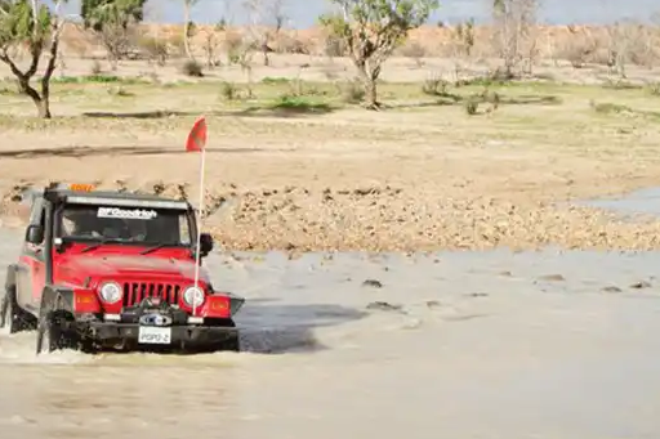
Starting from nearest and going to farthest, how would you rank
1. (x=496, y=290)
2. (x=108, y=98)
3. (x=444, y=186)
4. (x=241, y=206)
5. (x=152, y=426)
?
1. (x=152, y=426)
2. (x=496, y=290)
3. (x=241, y=206)
4. (x=444, y=186)
5. (x=108, y=98)

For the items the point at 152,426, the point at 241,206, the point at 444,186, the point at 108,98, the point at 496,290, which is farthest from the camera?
the point at 108,98

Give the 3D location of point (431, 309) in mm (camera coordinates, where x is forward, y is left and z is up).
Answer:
(18975, -1208, -1077)

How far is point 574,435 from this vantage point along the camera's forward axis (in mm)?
13111

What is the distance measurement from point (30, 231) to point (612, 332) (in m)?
6.86

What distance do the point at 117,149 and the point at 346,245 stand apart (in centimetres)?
1617

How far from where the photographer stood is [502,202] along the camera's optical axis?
30.2m

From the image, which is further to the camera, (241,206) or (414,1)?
(414,1)

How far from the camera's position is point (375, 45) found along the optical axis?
6367 centimetres

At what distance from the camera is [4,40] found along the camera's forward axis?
49.4 m

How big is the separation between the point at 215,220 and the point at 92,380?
12366mm

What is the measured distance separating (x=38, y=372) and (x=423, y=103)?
50623mm

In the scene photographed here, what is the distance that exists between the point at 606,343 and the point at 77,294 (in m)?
6.25

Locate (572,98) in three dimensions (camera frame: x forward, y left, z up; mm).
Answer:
(70402, -10782, 5377)

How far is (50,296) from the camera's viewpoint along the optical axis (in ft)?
46.9

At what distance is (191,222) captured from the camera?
1514 centimetres

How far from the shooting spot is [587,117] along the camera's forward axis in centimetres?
5864

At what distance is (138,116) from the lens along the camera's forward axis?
53559 mm

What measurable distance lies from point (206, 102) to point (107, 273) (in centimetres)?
4818

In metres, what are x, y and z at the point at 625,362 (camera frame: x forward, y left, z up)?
(16.35, -3.04, -1.47)

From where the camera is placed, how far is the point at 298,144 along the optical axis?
42580 mm

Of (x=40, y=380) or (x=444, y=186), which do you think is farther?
(x=444, y=186)

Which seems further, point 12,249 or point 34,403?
point 12,249
